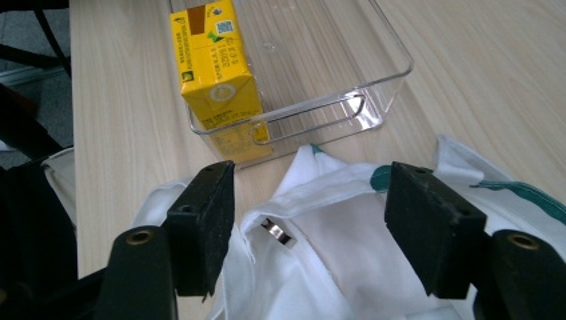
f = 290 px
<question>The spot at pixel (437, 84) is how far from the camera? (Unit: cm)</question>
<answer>Approximately 27.0 cm</answer>
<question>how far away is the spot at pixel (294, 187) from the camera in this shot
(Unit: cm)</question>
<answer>Approximately 21.4 cm</answer>
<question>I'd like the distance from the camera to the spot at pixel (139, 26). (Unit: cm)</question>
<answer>Approximately 33.8 cm</answer>
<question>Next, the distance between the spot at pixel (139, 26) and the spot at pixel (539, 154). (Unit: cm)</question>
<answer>Approximately 42.2 cm</answer>
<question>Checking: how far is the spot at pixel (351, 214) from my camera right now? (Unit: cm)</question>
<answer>Approximately 21.8 cm</answer>
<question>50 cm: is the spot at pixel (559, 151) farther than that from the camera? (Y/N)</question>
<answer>N</answer>
